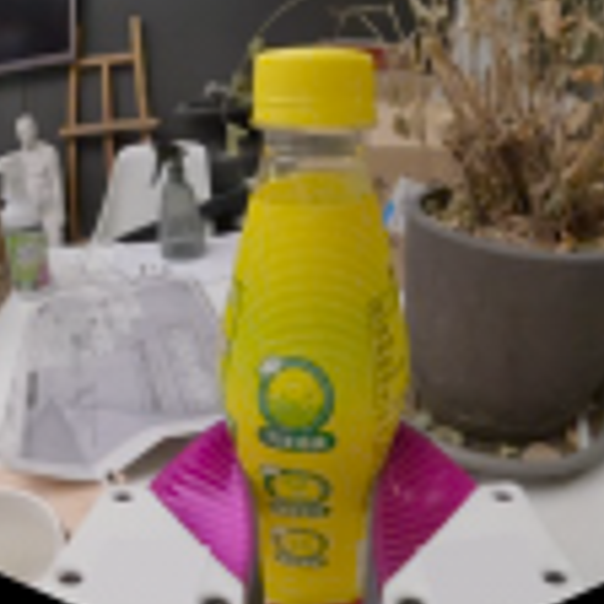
Q1. In the actual world, point (18, 88) is how far from point (471, 310)? Use m. Answer in a sentence.
A1. The real-world distance between point (18, 88) and point (471, 310) is approximately 2.52 meters.

Q2. So which is further, point (488, 13) or point (18, 88)? Answer in a sentence.
A2. Looking at point (488, 13) and point (18, 88), the one further back is point (18, 88).

Q3. Judge whether point (115, 24) lies more than 1 meter away from the camera.
A3. yes

Q4. Now find how far point (385, 62) is from point (488, 13). Use m. Answer in a sentence.
A4. Point (488, 13) and point (385, 62) sit about 1.51 meters from each other.

